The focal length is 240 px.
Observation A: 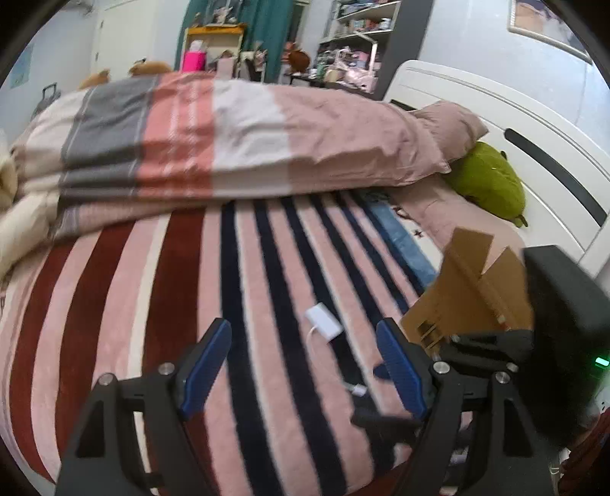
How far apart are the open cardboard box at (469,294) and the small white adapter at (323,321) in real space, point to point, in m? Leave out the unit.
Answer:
0.195
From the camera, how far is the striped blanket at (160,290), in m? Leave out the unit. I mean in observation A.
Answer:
0.296
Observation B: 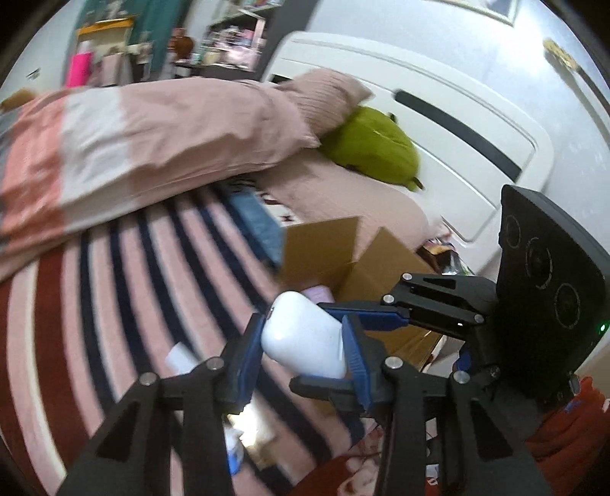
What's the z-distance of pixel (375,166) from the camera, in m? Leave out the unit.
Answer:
0.646
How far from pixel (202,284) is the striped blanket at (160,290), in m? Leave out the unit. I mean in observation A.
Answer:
0.066
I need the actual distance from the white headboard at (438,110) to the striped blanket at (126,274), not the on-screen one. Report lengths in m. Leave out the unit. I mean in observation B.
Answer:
0.969
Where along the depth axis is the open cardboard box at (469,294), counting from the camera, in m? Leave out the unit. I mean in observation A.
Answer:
0.198
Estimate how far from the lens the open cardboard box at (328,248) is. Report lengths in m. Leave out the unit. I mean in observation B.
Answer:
0.293
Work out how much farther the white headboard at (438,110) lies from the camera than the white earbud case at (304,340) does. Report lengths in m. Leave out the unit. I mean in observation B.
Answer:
0.477
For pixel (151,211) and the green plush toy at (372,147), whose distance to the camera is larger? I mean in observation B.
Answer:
green plush toy at (372,147)
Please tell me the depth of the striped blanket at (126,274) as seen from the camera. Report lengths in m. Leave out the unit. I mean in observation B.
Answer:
0.307
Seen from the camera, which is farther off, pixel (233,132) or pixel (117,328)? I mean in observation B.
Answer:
pixel (233,132)
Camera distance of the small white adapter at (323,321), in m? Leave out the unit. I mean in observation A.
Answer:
0.317
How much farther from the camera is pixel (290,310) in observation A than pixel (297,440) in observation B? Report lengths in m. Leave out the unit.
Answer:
0.099
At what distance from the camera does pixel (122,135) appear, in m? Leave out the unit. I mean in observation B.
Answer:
0.306
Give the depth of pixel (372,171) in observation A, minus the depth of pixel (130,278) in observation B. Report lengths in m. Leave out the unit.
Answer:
0.231
